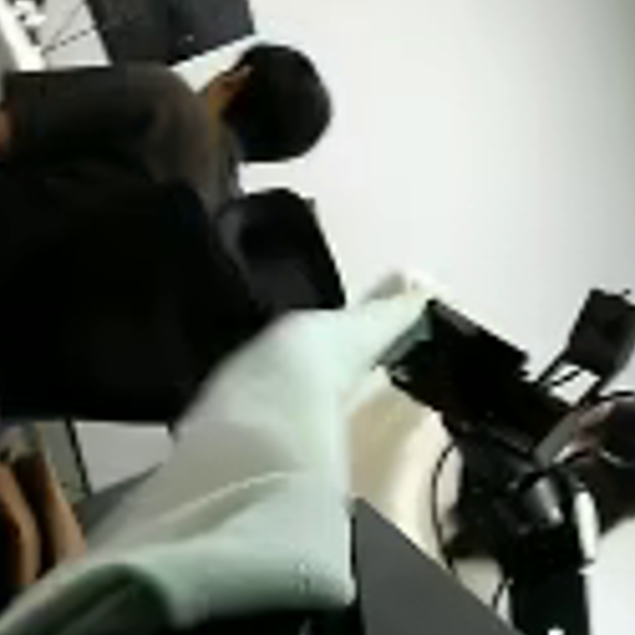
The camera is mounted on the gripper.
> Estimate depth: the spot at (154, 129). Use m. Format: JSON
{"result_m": 2.02}
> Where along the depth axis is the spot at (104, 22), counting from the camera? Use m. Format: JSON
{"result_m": 2.82}
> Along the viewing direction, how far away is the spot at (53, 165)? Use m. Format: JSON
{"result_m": 1.98}
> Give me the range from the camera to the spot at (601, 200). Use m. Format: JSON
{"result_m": 5.03}
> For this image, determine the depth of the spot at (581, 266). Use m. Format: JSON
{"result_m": 5.04}
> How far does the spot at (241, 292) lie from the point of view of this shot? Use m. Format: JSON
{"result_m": 1.80}
